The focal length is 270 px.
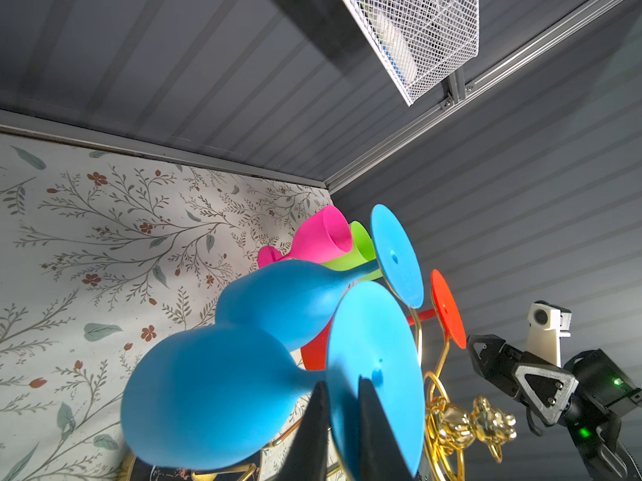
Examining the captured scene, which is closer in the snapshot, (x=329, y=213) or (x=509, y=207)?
(x=329, y=213)

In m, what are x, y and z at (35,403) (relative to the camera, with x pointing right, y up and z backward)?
(-0.245, -0.132, -0.254)

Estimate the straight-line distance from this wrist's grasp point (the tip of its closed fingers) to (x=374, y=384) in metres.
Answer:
0.020

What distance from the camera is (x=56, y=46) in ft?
0.990

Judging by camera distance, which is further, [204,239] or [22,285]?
[204,239]

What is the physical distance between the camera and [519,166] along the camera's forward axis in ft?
2.154

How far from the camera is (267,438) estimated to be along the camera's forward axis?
126 millimetres

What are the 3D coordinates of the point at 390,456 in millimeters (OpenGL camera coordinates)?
(16, -46, -60)

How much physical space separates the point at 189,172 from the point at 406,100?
371 mm

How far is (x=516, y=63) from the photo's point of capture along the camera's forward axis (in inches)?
25.12

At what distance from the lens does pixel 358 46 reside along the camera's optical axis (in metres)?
0.441

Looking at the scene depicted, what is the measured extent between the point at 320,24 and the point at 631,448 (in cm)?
105.9

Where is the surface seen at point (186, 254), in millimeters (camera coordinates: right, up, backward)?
(-196, -19, -417)

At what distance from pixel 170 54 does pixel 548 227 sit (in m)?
0.827

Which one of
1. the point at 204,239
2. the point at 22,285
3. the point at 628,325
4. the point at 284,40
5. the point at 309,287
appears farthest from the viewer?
the point at 628,325

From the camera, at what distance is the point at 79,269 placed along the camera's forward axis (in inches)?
12.41

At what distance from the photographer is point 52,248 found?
0.305m

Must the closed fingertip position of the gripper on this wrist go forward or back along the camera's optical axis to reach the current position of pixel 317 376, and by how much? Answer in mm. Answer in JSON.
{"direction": "forward", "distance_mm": 28}

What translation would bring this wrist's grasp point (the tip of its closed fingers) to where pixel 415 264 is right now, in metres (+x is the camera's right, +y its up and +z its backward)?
(0.075, 0.032, -0.131)

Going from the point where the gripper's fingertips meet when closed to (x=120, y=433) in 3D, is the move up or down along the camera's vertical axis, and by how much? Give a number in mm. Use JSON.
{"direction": "down", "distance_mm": 129}

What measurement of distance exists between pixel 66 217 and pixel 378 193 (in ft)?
2.396

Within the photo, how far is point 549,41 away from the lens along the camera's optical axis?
60.0cm

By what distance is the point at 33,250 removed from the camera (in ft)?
0.965

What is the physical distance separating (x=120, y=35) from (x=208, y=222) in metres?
0.241

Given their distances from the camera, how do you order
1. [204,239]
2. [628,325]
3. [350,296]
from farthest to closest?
[628,325] > [204,239] > [350,296]

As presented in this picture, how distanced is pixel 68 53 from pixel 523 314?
0.956 m
